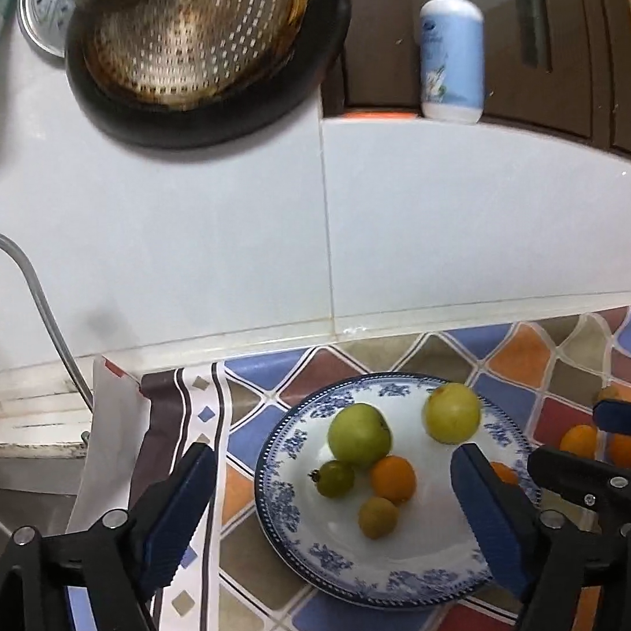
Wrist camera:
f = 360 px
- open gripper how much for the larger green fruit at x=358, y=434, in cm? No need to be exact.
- Around 5cm, I'd say.
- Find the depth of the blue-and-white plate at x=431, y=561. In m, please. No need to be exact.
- It's about 0.19m away.
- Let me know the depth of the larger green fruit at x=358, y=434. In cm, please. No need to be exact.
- I'd estimate 25cm.
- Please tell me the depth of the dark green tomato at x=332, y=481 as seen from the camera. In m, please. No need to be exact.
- Looks like 0.24m.
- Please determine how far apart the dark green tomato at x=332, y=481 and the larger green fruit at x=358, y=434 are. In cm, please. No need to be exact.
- 4cm
